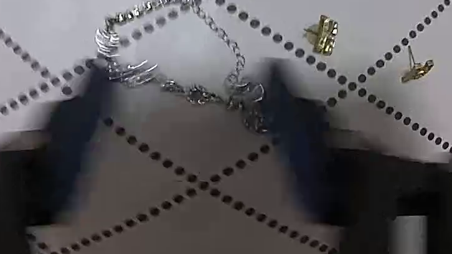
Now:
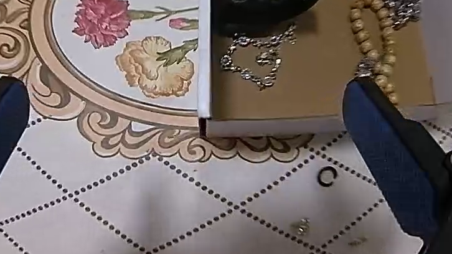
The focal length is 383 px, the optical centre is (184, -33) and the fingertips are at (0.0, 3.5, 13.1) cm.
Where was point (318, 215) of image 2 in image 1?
[349, 18]
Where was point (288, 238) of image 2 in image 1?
[301, 58]
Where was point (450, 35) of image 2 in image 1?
out of view
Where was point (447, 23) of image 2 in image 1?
out of view
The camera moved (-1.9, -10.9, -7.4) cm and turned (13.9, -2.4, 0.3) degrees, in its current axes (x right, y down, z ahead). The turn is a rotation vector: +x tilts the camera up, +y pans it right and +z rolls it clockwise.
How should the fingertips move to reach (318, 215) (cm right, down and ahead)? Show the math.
In image 1: (349, 18)
Lens distortion: too large to triangulate
Estimated depth ≈ 19.7 cm
Right of the camera ≈ 8.7 cm
Down from the camera ≈ 16.0 cm
From the fingertips = (right, down, depth) − fingertips = (8.7, 16.0, 19.7) − (0.0, 3.5, 13.1) = (8.7, 12.5, 6.6) cm
If I closed now, would that point be between the fingertips? no
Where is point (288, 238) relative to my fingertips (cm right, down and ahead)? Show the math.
In image 1: (301, 58)
Lens distortion: too large to triangulate
Estimated depth ≈ 19.1 cm
Right of the camera ≈ 6.6 cm
Down from the camera ≈ 17.2 cm
From the fingertips = (right, down, depth) − fingertips = (6.6, 17.2, 19.1) − (0.0, 3.5, 13.1) = (6.6, 13.7, 6.0) cm
If I closed now, would that point be between the fingertips? no
